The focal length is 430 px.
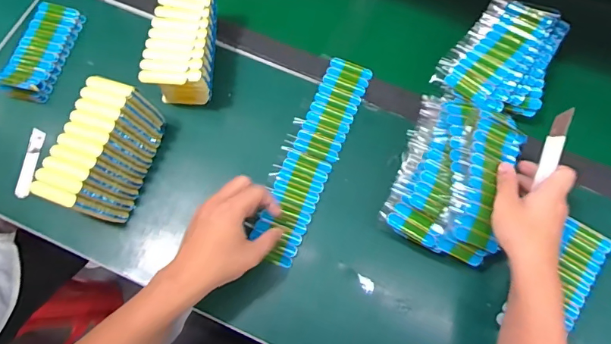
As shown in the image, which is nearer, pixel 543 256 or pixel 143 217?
pixel 543 256

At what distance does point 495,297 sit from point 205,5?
1.721ft

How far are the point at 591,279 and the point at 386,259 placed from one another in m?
0.238

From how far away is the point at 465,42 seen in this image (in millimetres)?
607

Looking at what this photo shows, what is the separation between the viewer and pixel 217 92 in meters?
0.627

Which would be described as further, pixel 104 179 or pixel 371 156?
pixel 371 156

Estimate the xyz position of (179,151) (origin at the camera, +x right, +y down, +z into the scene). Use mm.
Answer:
(-176, -29, 596)

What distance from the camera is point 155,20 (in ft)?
1.865

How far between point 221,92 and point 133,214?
0.692 ft

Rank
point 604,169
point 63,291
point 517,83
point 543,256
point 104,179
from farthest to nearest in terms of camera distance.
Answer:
point 63,291 > point 604,169 > point 517,83 > point 104,179 > point 543,256

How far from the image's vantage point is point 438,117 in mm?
538

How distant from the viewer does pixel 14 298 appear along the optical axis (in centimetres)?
72.1

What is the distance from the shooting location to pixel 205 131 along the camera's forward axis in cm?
60.9

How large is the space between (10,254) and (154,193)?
36.1cm

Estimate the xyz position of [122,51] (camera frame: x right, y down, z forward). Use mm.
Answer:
(-280, -184, 656)

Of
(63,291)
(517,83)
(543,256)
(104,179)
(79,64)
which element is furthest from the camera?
(63,291)

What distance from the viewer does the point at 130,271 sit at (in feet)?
1.858

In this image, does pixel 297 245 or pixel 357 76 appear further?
pixel 357 76

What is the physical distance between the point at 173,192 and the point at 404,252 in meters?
0.320

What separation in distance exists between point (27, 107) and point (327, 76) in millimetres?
425

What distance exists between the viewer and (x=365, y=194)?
0.568m

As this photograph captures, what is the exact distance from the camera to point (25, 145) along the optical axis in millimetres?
591

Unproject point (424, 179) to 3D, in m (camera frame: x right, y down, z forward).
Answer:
(0.140, 0.008, 0.504)
